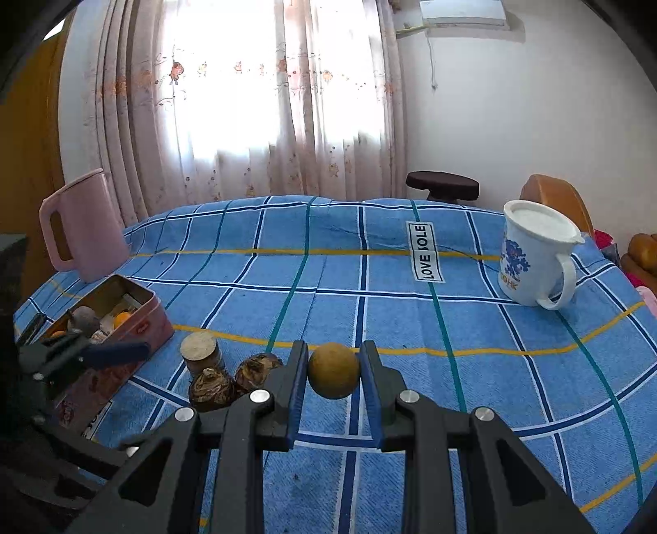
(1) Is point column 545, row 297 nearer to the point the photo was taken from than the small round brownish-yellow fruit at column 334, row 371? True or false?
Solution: false
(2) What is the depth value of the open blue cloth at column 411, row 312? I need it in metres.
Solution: That's 0.233 m.
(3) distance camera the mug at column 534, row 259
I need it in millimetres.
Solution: Roughly 191 mm.
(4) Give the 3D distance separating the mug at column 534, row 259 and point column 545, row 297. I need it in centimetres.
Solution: That's roughly 5.2 cm.
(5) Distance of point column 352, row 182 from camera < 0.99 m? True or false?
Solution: false
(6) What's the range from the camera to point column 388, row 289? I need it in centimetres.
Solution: The camera is 26.6 cm from point column 388, row 289.
